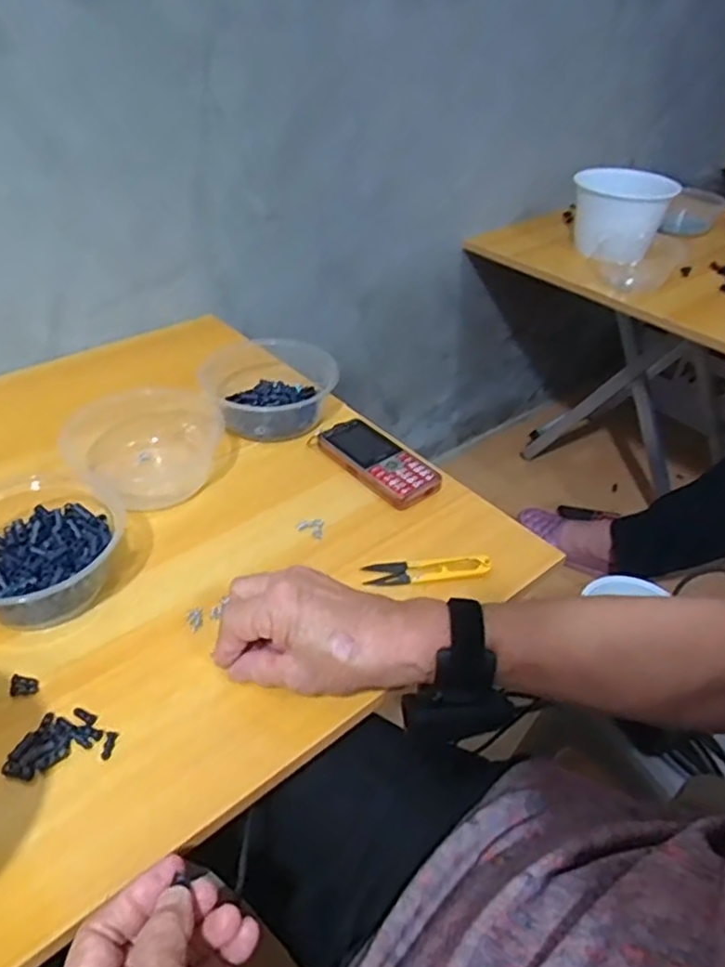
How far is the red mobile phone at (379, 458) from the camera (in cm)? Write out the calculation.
Opposite edges: (331, 427), (427, 496)
Real size parallel to the image plane ≈ 11.6 cm
Apparent size = √((427 - 331)² + (496 - 427)²) = 118 px
Focal length ≈ 660 px
Distance from the camera = focal length × real size / apparent size = 660 × 11.6 / 118 = 64.9 cm
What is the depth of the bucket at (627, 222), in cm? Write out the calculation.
Opposite edges: (574, 190), (681, 190)
Real size parallel to the image plane ≈ 17.4 cm
Apparent size = 681 - 574 = 107 px
Distance from the camera = focal length × real size / apparent size = 660 × 17.4 / 107 = 107.3 cm
